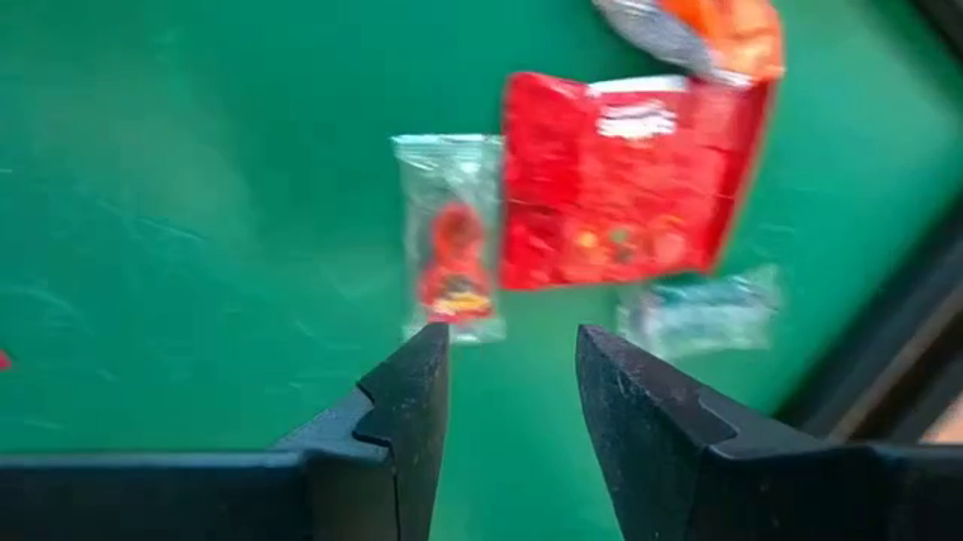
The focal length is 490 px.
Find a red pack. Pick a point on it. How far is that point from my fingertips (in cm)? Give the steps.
Where the fingertips would meet: at (524, 349), depth ~ 10.9 cm
Red pack: at (629, 149), depth ~ 17.3 cm
Ahead = object depth - fingertip depth = 17.3 - 10.9 = 6.4 cm
Right of the fingertips ~ 4.3 cm
Down from the fingertips ~ -6.0 cm
Total distance = sqrt(ahead**2 + right**2 + down**2) = sqrt(6.4**2 + 4.3**2 + (-6.0)**2) = 9.8 cm
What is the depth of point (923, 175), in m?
0.214
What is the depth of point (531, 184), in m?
0.176
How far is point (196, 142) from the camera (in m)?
0.159
